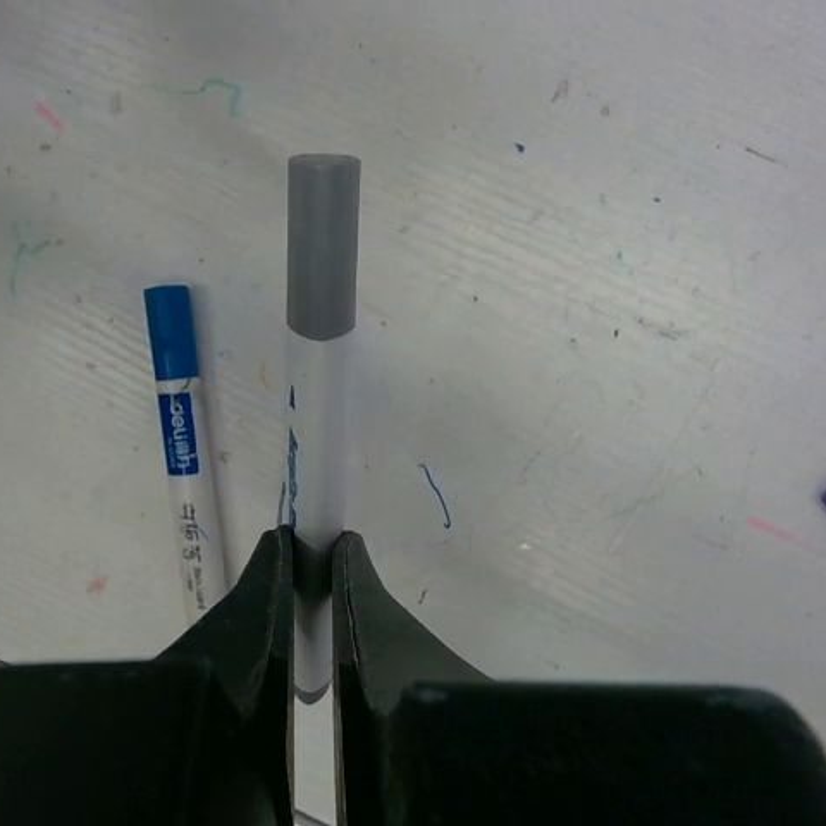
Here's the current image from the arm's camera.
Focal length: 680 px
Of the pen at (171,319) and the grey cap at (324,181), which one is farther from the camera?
My answer is the pen.

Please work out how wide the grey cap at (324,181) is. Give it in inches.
Probably around 0.5 inches.

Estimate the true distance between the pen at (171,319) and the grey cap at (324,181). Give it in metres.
That's roughly 0.123 metres.

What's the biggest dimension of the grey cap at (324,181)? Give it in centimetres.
I'd guess 3.0 centimetres.

